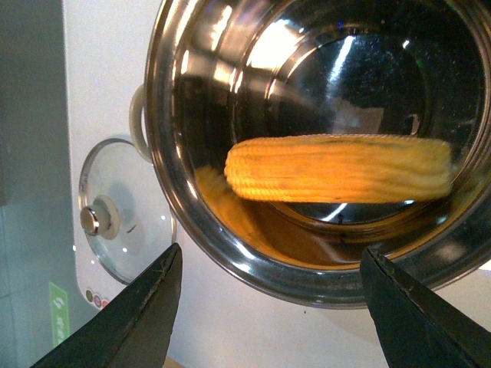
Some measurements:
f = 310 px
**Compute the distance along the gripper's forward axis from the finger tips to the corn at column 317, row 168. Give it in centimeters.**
10.9 centimeters

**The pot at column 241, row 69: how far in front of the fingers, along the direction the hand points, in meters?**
0.212 meters

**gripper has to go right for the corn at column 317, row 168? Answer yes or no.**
yes

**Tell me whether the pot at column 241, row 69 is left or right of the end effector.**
left

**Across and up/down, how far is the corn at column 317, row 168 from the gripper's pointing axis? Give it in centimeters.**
right by 4.0 centimeters; down by 2.2 centimeters

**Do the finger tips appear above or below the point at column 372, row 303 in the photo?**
above

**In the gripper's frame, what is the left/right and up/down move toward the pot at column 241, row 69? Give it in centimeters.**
left by 1.3 centimeters; up by 2.5 centimeters

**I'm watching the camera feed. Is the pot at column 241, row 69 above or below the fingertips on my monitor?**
above

